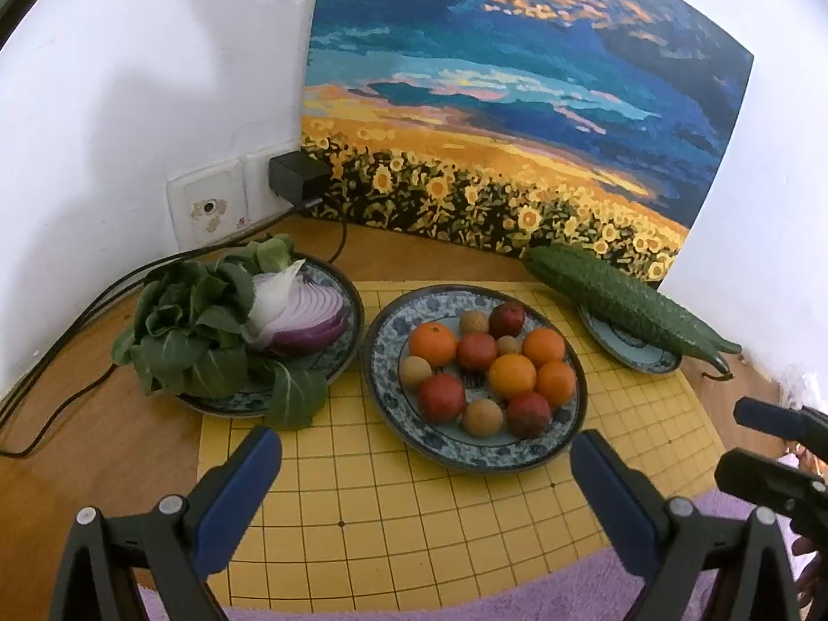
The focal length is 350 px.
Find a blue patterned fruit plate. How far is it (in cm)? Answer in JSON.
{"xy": [446, 444], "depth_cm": 21.8}
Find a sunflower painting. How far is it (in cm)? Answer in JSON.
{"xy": [503, 96], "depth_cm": 29.1}
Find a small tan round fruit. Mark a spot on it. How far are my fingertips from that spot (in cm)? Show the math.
Where the fingertips would meet: at (422, 418), depth ≈ 13.1 cm
Small tan round fruit: at (481, 420), depth ≈ 21.8 cm
Ahead = object depth − fingertip depth = 21.8 − 13.1 = 8.7 cm
Right of the fingertips ≈ 3.8 cm
Down from the fingertips ≈ 2.5 cm
Distance = √(ahead² + right² + down²) = √(8.7² + 3.8² + 2.5²) = 9.8 cm
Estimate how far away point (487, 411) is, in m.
0.22
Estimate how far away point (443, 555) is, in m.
0.17
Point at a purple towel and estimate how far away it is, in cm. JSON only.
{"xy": [545, 609], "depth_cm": 14.5}
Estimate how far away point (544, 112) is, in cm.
29.5
